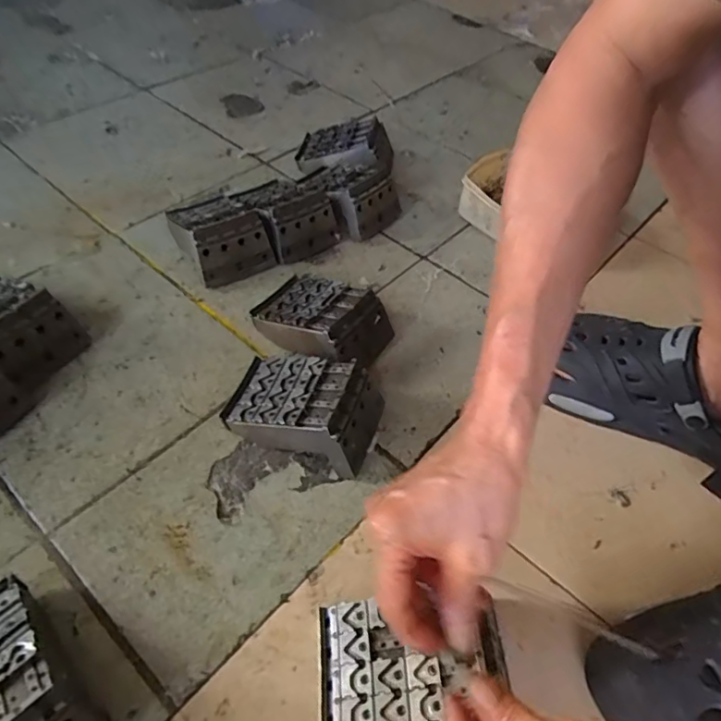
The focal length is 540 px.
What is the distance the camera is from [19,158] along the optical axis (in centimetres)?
75.5

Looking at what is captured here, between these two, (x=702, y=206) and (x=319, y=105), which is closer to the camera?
(x=702, y=206)

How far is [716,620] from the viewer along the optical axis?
14.47 inches

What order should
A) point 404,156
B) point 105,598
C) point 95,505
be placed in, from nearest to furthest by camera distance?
point 105,598 → point 95,505 → point 404,156

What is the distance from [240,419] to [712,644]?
392 millimetres

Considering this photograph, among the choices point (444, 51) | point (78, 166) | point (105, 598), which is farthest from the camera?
point (444, 51)

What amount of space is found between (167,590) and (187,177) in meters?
0.57

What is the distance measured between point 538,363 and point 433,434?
0.723 ft

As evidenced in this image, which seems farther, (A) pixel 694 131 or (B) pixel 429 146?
(B) pixel 429 146

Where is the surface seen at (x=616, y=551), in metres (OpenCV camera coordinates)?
(0.221, 0.165, 0.466)

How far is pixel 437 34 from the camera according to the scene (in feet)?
4.08

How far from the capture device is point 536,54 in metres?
1.15

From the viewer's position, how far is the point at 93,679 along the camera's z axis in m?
0.38

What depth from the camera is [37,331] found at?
20.48 inches

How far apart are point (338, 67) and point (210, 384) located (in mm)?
778

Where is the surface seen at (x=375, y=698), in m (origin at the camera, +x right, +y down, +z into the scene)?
(0.010, 0.221, 0.353)

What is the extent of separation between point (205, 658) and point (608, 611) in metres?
0.32

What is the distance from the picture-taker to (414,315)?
2.058 ft

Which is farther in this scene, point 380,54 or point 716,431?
point 380,54

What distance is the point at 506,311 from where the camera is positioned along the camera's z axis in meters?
0.32

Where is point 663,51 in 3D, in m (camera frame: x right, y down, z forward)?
(0.169, -0.173, 0.302)

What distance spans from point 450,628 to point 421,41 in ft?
4.08

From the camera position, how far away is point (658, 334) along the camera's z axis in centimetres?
51.6
